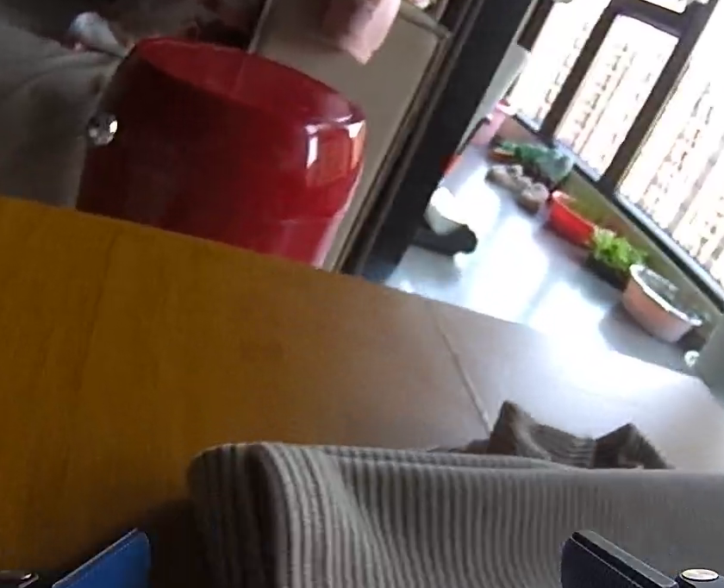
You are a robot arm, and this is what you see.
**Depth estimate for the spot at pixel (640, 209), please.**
2.8 m

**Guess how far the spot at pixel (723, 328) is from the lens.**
1.8 m

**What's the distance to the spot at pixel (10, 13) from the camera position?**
0.8 m

